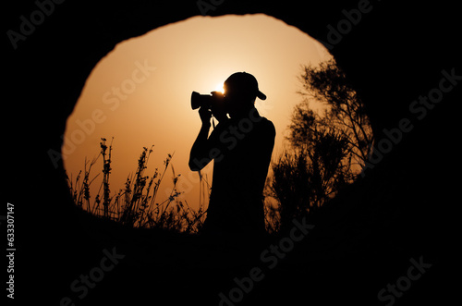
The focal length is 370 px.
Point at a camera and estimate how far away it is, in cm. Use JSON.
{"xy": [206, 100], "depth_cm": 225.1}
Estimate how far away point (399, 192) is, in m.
1.514
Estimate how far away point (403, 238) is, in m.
1.435
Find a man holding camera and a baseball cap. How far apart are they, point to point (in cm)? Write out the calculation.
Man holding camera: pixel (234, 155), depth ≈ 197.7 cm
Baseball cap: pixel (245, 84), depth ≈ 209.6 cm
Gap in the image plane ≈ 40.5 cm
Depth gap = 209.6 − 197.7 = 11.9 cm
Straight-line distance = √(gap in the image plane² + depth gap²) = √(40.5² + 11.9²) = 42.2 cm
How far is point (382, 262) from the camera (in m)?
1.378
